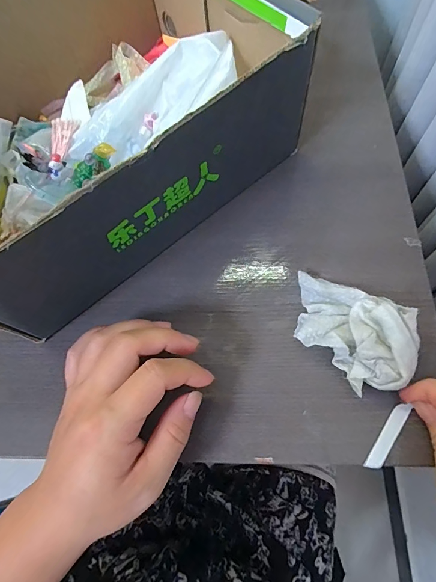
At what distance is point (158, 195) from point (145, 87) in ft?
0.382

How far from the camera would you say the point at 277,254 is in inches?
10.84

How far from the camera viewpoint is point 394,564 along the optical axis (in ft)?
2.746

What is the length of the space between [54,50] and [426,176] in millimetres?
425

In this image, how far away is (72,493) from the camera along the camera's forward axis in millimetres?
180

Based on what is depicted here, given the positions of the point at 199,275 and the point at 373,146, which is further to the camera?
the point at 373,146

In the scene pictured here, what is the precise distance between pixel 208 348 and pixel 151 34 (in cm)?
34.4

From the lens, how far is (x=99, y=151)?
235mm

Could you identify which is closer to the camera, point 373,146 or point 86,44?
point 373,146

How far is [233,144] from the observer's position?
239 mm

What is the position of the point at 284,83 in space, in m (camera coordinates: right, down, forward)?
(0.044, -0.137, 0.223)

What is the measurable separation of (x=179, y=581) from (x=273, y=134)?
0.403 m

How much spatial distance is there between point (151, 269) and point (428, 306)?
0.216 m

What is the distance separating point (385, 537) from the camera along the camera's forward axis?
84.9cm

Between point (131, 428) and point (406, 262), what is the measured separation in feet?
0.752

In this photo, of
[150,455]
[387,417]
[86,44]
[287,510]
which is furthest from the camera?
[287,510]

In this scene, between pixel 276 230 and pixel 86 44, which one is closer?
pixel 276 230

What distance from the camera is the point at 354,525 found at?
2.895 ft

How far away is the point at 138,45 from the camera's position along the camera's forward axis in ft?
1.206

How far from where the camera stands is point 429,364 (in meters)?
0.235

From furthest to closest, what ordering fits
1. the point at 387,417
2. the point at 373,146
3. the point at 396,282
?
1. the point at 373,146
2. the point at 396,282
3. the point at 387,417

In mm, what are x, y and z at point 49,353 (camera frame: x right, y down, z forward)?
(-132, 49, 266)

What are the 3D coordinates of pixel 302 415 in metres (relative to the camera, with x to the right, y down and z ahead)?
(0.058, 0.085, 0.231)
